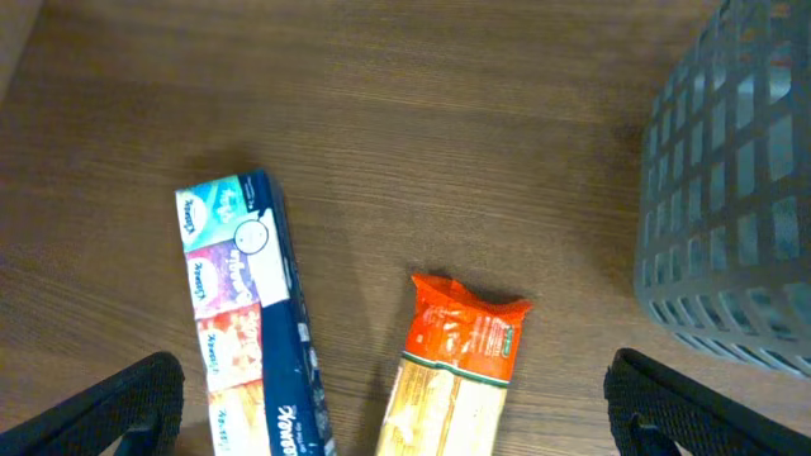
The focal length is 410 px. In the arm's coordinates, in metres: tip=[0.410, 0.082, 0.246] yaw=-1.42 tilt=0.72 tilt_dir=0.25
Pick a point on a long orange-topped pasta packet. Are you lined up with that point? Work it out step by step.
Long orange-topped pasta packet: pixel (458, 362)
Spot straight below the gripper: (430, 350)
Error right in the image ≈ 0.021 m
Error up in the image ≈ -0.009 m
Image right, in the arm's axes = (cos(yaw), sin(yaw)) = (cos(-1.42), sin(-1.42)) = (0.150, -0.989)
Image up, in the arm's axes = (-sin(yaw), cos(yaw)) = (0.989, 0.150)
Move = error right × image right + error up × image up = 0.021 × (0.150, -0.989) + (-0.009) × (0.989, 0.150) = (-0.006, -0.022) m
Goal = tip + move = (0.410, 0.082) + (-0.006, -0.022) = (0.404, 0.060) m
Length of the move = √((-0.006)² + (-0.022)²) = 0.023 m
Lined up (within 0.02 m)? 0.023 ≥ 0.02, so no
